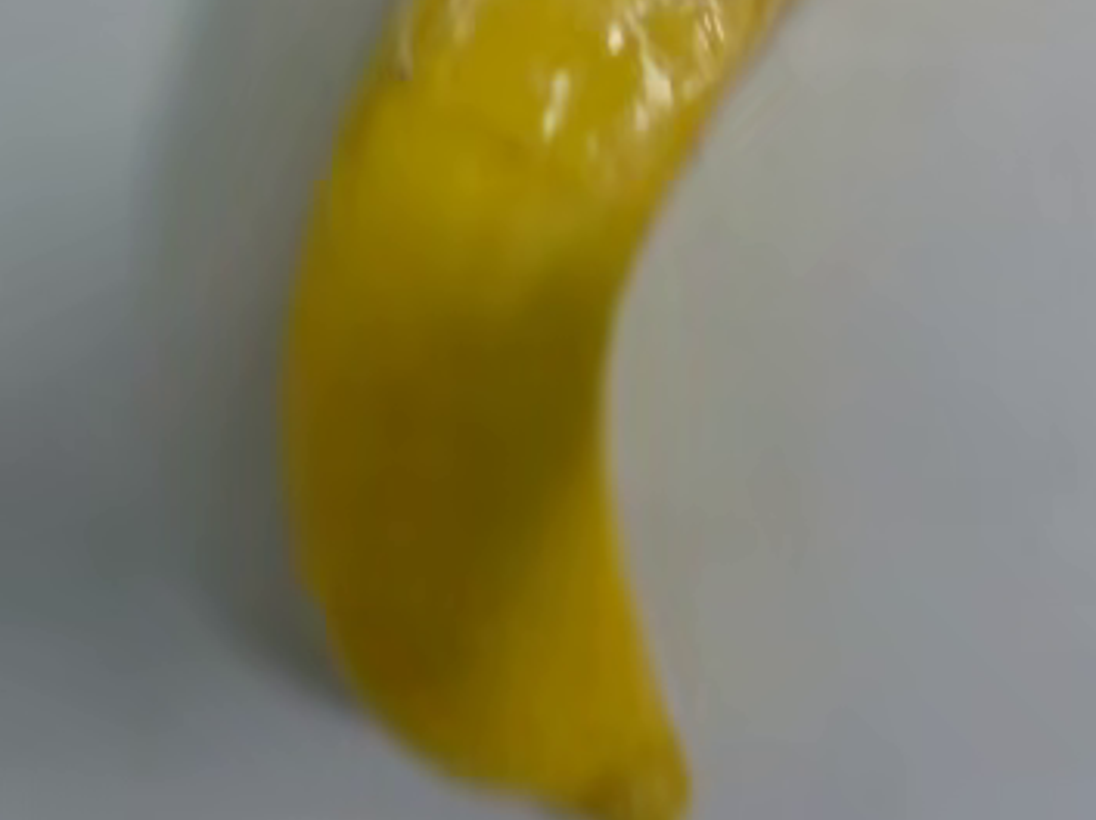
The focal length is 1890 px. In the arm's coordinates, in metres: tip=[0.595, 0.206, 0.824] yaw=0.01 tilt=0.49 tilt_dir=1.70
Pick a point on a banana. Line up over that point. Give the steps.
Banana: pixel (572, 290)
Spot straight below the gripper: (417, 480)
Offset right in the image ≈ 0.015 m
Offset up in the image ≈ 0.017 m
Image right, in the arm's axes = (cos(yaw), sin(yaw)) = (cos(0.01), sin(0.01)) = (1.000, 0.010)
Image up, in the arm's axes = (-sin(yaw), cos(yaw)) = (-0.010, 1.000)
Move = offset right × image right + offset up × image up = 0.015 × (1.000, 0.010) + 0.017 × (-0.010, 1.000) = (0.015, 0.017) m
Target = tip + move = (0.595, 0.206) + (0.015, 0.017) = (0.610, 0.223) m
Length of the move = √(0.015² + 0.017²) = 0.023 m
Already lined up (within 0.02 m)? 0.023 ≥ 0.02, so no
